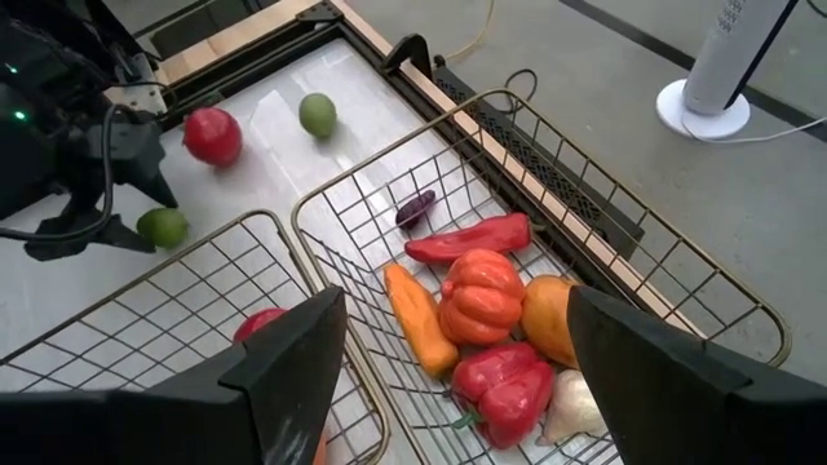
Reading the picture as a north-up map, is the red pepper at 504,379 further north than the carrot?
no
Would the red pepper at 504,379 have a bigger row number than the carrot in an image array where row 0 is the top?
yes
